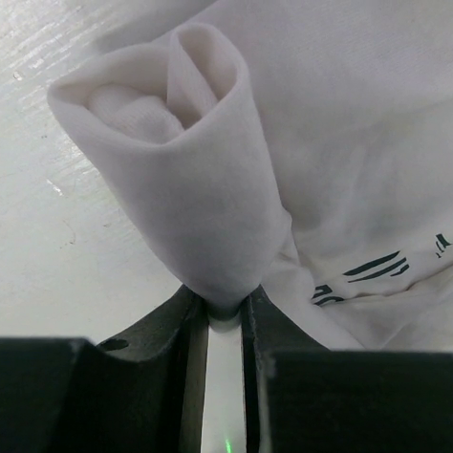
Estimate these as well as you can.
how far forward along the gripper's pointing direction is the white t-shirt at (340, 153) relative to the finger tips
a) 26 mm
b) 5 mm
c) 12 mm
a
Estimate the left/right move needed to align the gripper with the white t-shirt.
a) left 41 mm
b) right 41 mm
b
